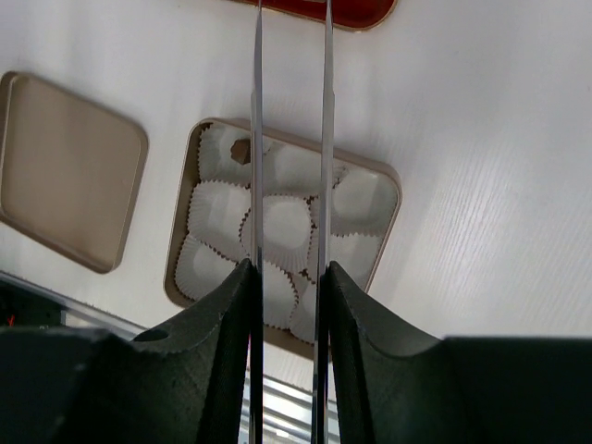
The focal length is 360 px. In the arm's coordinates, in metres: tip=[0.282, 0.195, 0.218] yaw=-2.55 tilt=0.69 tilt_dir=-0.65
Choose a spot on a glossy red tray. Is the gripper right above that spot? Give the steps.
Glossy red tray: at (352, 14)
Going straight down, the gripper lands at: (346, 198)
Offset right in the image ≈ -0.002 m
Offset up in the image ≈ 0.153 m
Image right, in the arm's axes = (cos(yaw), sin(yaw)) = (cos(-2.55), sin(-2.55)) = (-0.830, -0.558)
Image up, in the arm's axes = (-sin(yaw), cos(yaw)) = (0.558, -0.830)
Move = offset right * image right + offset up * image up = -0.002 * (-0.830, -0.558) + 0.153 * (0.558, -0.830) = (0.087, -0.126) m
Goal = tip + move = (0.282, 0.195) + (0.087, -0.126) = (0.369, 0.069) m
Length of the move = sqrt(0.087^2 + (-0.126)^2) = 0.153 m
Lined up (within 0.02 m)? 0.153 >= 0.02, so no
